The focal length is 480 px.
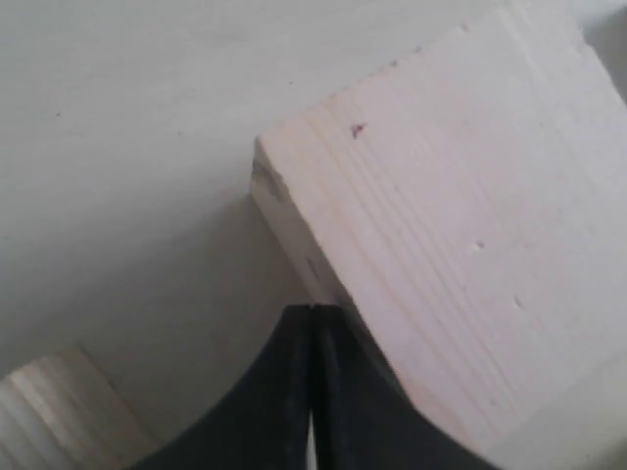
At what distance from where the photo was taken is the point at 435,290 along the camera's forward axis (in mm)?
99

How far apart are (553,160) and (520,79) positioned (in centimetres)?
1.9

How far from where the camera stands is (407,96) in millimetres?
102

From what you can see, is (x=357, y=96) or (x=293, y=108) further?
(x=293, y=108)

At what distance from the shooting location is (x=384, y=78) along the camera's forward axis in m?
0.10

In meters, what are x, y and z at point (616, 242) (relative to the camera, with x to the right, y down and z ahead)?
(0.067, 0.006, 0.107)

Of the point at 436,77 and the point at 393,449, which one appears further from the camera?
the point at 436,77

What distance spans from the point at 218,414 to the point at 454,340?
0.05 metres

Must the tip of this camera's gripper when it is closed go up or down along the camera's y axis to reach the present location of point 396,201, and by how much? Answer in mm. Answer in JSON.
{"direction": "up", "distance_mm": 34}

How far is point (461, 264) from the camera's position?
101mm

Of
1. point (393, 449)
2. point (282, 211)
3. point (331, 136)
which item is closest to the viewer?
point (393, 449)

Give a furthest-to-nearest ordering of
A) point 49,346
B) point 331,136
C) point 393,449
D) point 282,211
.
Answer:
point 49,346
point 282,211
point 331,136
point 393,449

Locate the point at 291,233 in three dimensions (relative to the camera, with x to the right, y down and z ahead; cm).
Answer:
(-0.5, 0.5, 12.9)

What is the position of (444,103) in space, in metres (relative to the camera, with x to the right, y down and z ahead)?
(0.028, -0.024, 0.104)

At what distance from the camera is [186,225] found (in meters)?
0.17

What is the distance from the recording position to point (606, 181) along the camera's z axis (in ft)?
0.35

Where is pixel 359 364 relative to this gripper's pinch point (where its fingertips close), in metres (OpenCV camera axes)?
(0.007, -0.004, -0.031)

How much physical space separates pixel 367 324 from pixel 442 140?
0.04m

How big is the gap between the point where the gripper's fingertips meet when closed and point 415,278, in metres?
0.03

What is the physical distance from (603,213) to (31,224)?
168 mm

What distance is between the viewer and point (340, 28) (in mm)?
189

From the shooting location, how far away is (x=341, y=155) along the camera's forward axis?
0.10 meters

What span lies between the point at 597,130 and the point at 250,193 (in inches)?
4.33

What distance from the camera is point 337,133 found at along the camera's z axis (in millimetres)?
99

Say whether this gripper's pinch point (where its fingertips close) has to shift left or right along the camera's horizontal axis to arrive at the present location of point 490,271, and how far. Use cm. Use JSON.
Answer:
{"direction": "right", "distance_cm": 3.6}

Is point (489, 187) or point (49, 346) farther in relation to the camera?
point (49, 346)

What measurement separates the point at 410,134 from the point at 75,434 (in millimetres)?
114
